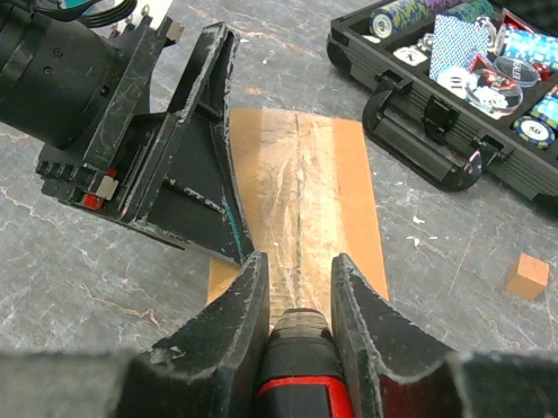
(1) Depth reading at pixel 410,180? Roughly is fine. Tell me briefly.
Solution: Close to 477 mm.
(2) How much distance separates the camera from pixel 224,196? Roughly is fine. Tell me briefly.
Solution: Estimated at 248 mm.
(3) Kindly provide the distance between pixel 383,51 and pixel 410,180. Roughly is fine. Tell me briefly.
Solution: 144 mm
(4) Straight-line distance, pixel 322,103 to pixel 224,196? Roughly is fine. Tell me briefly.
Solution: About 321 mm.
(5) How much distance lies between pixel 134,70 and pixel 131,133, point to point? Roughly is fine. Tell me briefly.
Solution: Approximately 30 mm.
(6) Need depth of pixel 398,202 from the camera. Roughly is fine. Tell me briefly.
Solution: It's roughly 459 mm from the lens.
(7) Give me the depth of pixel 131,133. Roughly is fine. Tell me briefly.
Solution: Somewhere near 232 mm.
(8) the camera and pixel 322,103 more than 300 mm apart?
Solution: yes
